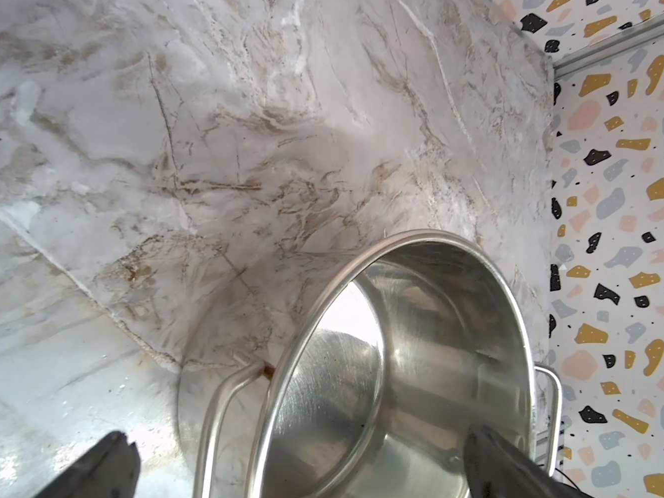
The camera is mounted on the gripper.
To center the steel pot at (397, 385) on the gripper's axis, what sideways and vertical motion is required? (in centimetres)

The alignment correction needed for the steel pot at (397, 385) in the end effector's frame is 11.2 cm right and 21.4 cm down.

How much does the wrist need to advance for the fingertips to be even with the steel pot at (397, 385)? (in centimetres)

22.2 cm ahead.

